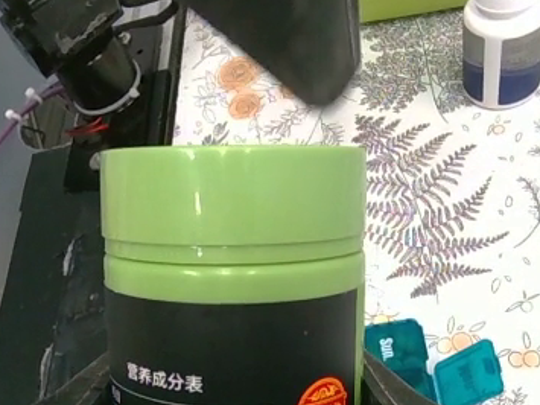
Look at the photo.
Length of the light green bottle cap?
approximately 4.5 centimetres
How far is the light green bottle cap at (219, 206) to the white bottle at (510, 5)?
approximately 33.2 centimetres
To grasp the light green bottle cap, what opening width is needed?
approximately 1.7 centimetres
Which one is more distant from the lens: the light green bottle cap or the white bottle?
the white bottle
